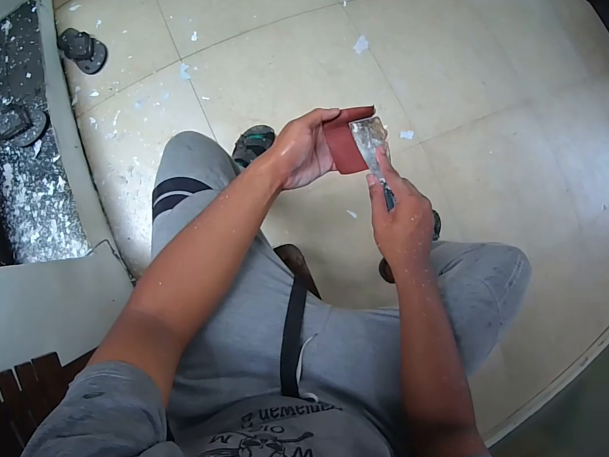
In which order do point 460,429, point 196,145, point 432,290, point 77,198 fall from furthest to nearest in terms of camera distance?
point 77,198 → point 196,145 → point 432,290 → point 460,429

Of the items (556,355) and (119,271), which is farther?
(556,355)

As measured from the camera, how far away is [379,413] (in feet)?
1.496

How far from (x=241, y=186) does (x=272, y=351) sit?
225 millimetres

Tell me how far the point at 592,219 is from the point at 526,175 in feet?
1.517

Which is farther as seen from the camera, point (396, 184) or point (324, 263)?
point (324, 263)

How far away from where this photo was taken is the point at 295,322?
46.9 centimetres

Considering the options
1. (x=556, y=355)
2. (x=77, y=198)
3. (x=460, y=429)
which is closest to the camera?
(x=460, y=429)

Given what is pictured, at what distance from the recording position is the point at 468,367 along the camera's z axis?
1.553ft

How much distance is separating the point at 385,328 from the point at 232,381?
0.762 feet

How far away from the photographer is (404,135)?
1.099 metres

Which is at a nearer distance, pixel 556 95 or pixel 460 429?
pixel 460 429

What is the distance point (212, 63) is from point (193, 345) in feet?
3.108

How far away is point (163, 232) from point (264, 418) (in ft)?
0.949

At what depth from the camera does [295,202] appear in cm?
108.9

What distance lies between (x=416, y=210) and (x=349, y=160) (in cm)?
12.5

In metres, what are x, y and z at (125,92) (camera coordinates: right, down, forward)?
(-0.612, -0.471, 1.035)

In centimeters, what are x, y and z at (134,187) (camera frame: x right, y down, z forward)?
(-54.1, -13.6, 102.5)

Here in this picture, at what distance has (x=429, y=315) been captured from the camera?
17.07 inches

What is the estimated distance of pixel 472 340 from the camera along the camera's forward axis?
47.1 centimetres

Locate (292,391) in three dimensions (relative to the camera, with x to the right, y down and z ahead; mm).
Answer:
(-17, 220, 441)

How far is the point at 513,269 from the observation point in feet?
1.603

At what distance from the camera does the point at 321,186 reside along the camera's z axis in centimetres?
109.9
